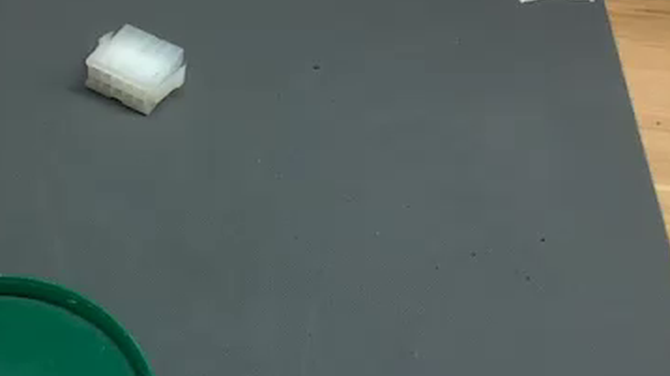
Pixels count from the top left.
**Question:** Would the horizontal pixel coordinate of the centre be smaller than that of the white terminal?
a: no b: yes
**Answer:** a

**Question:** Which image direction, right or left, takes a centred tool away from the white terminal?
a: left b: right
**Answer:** b

